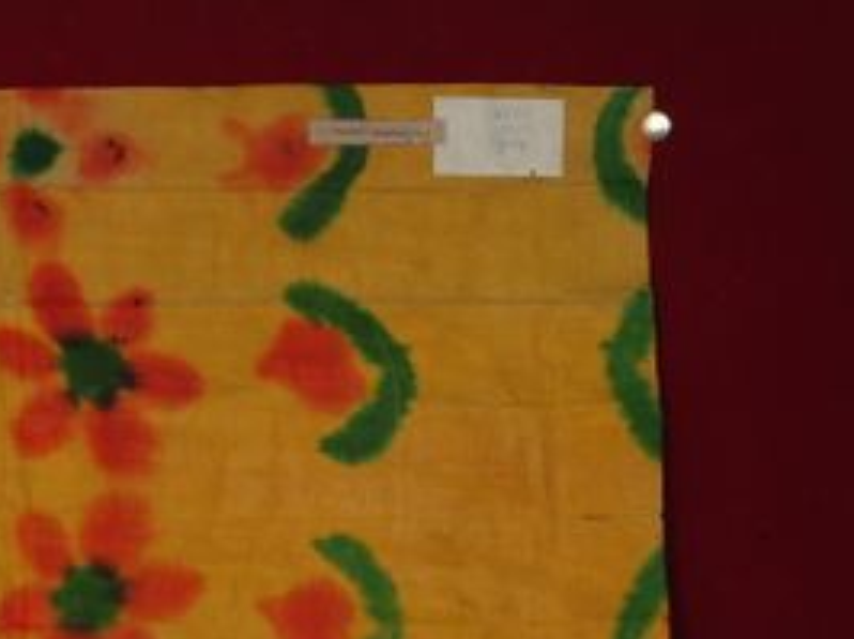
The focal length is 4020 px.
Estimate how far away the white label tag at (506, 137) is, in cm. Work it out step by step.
Edge pixels: (433, 145), (564, 147)
Physical size ≈ 6.8 cm
Size in the image = sqrt((564 - 433)^2 + (147 - 145)^2) = 131 px
Distance = focal length * physical size / size in the image = 4020 * 6.8 / 131 = 208.7 cm
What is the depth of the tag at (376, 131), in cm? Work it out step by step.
Edge pixels: (308, 132), (444, 133)
Physical size ≈ 7.1 cm
Size in the image = sqrt((444 - 308)^2 + (133 - 132)^2) = 136 px
Distance = focal length * physical size / size in the image = 4020 * 7.1 / 136 = 209.9 cm
